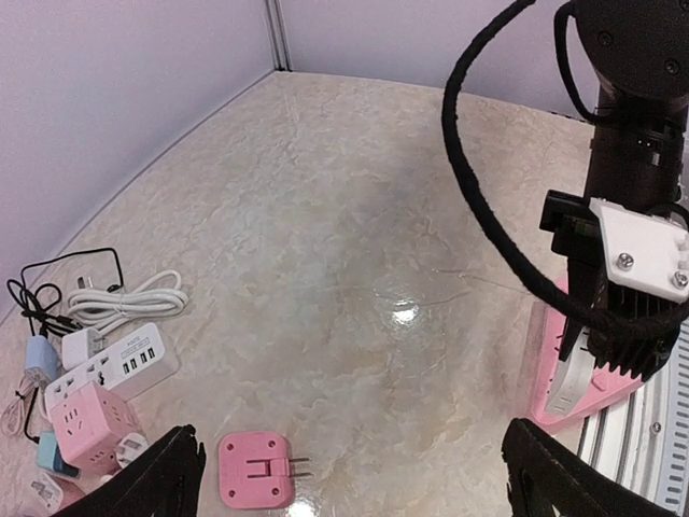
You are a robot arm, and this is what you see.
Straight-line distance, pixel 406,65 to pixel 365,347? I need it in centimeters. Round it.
65
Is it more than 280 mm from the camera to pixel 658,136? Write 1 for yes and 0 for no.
0
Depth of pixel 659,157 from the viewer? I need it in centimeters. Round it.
14
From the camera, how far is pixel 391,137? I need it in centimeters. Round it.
57
